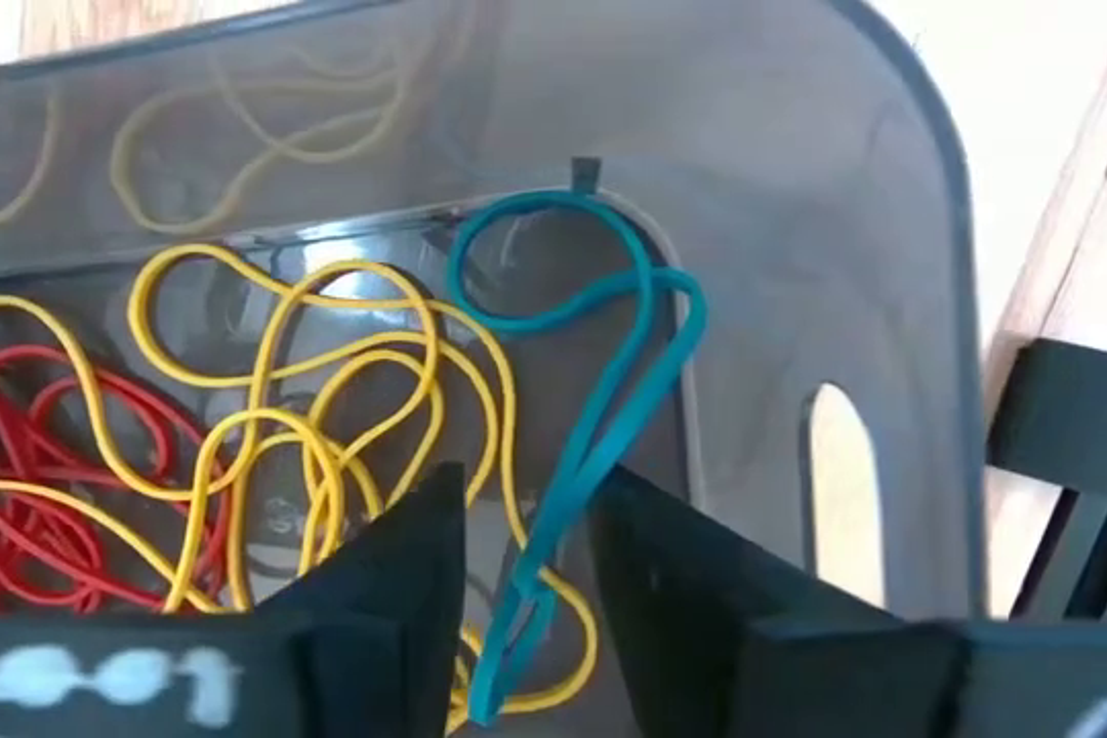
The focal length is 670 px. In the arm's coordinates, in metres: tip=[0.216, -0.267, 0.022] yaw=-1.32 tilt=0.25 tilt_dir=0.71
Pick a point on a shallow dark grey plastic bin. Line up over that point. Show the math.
Shallow dark grey plastic bin: at (751, 109)
Going straight down, the gripper lands at: (536, 450)
Gap right in the image ≈ 0.040 m
Gap up in the image ≈ 0.066 m
Image right, in the arm's axes = (cos(yaw), sin(yaw)) = (cos(-1.32), sin(-1.32)) = (0.248, -0.969)
Image up, in the arm's axes = (-sin(yaw), cos(yaw)) = (0.969, 0.248)
Move = gap right * image right + gap up * image up = 0.040 * (0.248, -0.969) + 0.066 * (0.969, 0.248) = (0.074, -0.022) m
Goal = tip + move = (0.216, -0.267) + (0.074, -0.022) = (0.290, -0.289) m
Length of the move = sqrt(0.074^2 + (-0.022)^2) = 0.077 m
Lined up before the move (within 0.02 m)? 0.077 >= 0.02, so no
